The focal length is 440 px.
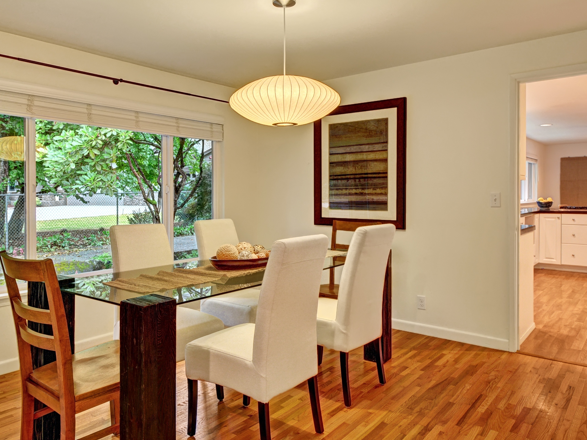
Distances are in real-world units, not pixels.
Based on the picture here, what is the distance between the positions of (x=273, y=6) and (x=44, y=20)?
1.43 metres

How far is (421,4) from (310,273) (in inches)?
67.3

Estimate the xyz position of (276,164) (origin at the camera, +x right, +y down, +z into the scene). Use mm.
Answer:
(-182, -580, 4622)

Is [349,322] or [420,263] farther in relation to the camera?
[420,263]

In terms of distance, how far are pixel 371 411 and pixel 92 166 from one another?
271cm

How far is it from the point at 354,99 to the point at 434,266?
1.64m

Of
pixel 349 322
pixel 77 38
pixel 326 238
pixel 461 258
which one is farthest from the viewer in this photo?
pixel 461 258

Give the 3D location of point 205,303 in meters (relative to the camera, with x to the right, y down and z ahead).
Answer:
(-0.60, 0.57, 3.00)

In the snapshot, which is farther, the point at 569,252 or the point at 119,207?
the point at 569,252

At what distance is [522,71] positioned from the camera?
3249 millimetres

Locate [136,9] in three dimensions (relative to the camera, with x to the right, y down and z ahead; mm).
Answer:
(-909, -1222, 2543)

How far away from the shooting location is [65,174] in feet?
10.8

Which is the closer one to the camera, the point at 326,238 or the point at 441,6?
the point at 326,238

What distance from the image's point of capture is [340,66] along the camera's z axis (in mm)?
3785

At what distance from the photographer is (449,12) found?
2.67 m

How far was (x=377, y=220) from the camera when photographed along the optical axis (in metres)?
3.96

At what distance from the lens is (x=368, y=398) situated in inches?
99.8

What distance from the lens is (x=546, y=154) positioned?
9.53 metres

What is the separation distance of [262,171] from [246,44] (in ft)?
5.71

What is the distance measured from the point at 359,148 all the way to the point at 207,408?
258 cm

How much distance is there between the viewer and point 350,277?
7.67 feet

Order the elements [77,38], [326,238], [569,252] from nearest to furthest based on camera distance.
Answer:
[326,238], [77,38], [569,252]

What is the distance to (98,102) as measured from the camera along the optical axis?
10.9 ft
